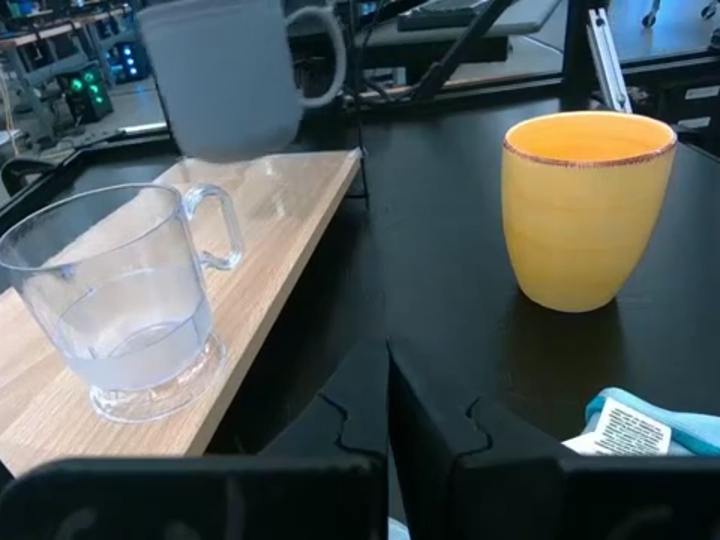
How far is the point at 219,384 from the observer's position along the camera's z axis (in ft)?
0.743

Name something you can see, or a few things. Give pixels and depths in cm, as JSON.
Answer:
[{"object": "small cup", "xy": [128, 300], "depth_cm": 18.6}]

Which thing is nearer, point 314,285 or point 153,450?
point 153,450

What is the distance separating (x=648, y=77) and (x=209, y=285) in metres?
0.723

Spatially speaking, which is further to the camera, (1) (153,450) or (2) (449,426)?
(1) (153,450)

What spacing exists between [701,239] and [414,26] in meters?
0.767

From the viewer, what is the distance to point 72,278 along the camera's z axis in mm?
172

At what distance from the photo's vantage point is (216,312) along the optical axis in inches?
11.03

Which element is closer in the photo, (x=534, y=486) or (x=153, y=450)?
(x=534, y=486)

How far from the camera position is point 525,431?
0.210 feet

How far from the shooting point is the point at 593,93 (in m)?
0.698

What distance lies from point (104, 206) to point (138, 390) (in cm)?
8.6

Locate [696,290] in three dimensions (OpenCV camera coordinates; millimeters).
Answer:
(215, 13, 317)

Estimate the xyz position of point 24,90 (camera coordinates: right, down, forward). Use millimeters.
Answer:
(-2946, -1574, 4123)

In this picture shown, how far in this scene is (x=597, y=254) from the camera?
276 mm

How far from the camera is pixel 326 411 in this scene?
0.069m

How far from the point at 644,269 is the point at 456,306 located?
0.446ft

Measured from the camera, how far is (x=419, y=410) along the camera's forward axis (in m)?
0.075
